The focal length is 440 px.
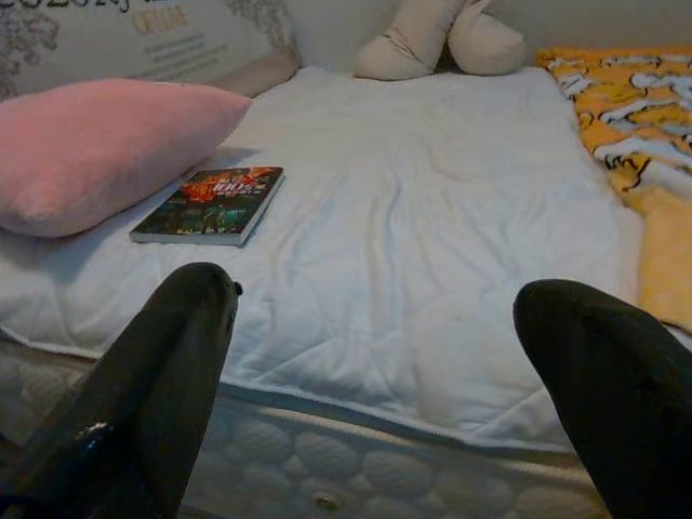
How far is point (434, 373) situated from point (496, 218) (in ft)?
0.732

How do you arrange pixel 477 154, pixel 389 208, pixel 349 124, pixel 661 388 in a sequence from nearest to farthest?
pixel 661 388
pixel 389 208
pixel 477 154
pixel 349 124

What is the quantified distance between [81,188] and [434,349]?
1.347 feet

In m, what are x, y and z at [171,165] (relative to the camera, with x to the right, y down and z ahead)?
(-0.236, -0.124, 0.601)

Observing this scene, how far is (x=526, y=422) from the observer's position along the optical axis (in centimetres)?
33.2

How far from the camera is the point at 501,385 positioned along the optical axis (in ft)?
1.119

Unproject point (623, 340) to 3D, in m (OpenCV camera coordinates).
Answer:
(0.044, 0.013, 0.069)

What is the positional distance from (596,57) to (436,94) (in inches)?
19.56

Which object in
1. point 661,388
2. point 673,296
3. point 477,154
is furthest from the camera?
point 477,154

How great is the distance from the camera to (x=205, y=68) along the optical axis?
106.2cm

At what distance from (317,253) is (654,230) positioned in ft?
1.071

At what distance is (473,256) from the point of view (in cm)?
44.0

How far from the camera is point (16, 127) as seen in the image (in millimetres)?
502

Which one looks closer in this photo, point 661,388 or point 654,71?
point 661,388

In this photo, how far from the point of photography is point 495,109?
878 mm

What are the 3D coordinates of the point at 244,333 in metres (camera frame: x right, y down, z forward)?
(-0.091, 0.071, 0.405)

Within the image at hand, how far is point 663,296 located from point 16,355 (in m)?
0.618

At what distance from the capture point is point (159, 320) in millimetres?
72

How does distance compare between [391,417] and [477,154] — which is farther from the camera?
[477,154]

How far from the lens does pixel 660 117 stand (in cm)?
70.8

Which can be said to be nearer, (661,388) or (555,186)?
(661,388)

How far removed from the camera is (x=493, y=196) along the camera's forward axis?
1.808 ft

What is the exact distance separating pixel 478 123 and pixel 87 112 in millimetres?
632
